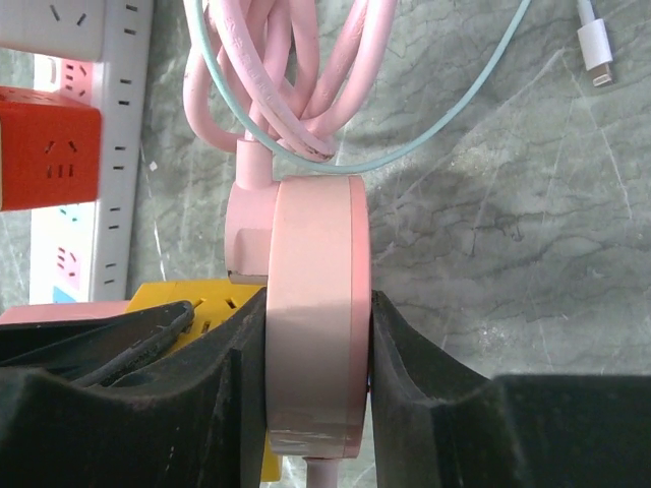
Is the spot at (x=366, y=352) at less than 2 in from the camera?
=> No
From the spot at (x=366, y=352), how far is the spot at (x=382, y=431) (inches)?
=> 0.8
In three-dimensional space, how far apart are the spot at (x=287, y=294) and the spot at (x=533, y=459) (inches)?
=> 3.7
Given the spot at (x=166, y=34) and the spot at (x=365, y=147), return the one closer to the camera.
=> spot at (x=365, y=147)
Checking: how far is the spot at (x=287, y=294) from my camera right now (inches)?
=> 4.8
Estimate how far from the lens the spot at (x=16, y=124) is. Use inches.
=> 9.1
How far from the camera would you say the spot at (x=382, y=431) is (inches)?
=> 4.1
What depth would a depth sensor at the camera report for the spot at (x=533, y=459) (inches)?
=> 1.2
